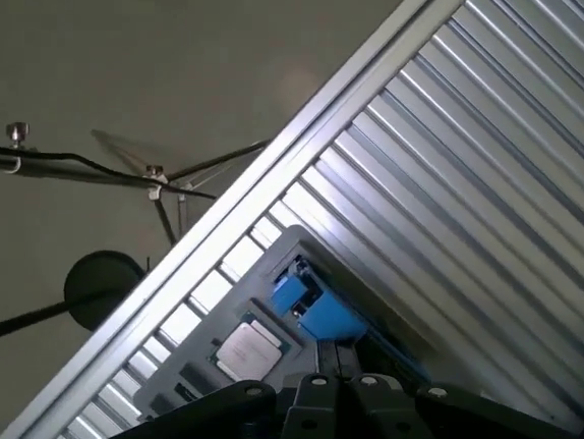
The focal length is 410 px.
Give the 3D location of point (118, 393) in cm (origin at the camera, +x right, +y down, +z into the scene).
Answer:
(-14.6, 14.7, 33.6)

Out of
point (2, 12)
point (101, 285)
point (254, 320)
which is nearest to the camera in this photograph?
point (254, 320)

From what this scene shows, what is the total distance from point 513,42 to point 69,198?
1143mm

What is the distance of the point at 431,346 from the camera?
0.327 meters

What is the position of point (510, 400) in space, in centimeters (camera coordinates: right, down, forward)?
(18.2, 15.1, 32.5)

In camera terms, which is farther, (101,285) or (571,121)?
(101,285)

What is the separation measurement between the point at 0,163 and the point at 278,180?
0.968ft

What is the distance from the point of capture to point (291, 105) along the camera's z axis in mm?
1127

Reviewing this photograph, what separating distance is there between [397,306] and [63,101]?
1.175 meters

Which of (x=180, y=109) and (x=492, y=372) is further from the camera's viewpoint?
(x=180, y=109)

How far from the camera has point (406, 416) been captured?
87 mm

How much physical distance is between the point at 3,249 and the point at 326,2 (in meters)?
1.141

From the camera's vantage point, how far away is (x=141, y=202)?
1128mm

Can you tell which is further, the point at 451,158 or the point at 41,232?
the point at 41,232

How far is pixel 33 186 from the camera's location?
114.3cm

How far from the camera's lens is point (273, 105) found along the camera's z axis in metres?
1.127

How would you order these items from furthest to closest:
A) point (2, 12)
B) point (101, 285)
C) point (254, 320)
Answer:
point (2, 12) → point (101, 285) → point (254, 320)

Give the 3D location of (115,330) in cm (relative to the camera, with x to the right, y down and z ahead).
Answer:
(-14.8, 9.3, 33.6)

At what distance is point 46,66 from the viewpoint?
1.166 meters

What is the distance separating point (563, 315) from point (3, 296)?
133.2 centimetres

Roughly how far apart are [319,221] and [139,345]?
184 millimetres

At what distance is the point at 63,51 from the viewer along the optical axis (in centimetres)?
116.8

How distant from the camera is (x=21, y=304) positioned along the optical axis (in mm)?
1139
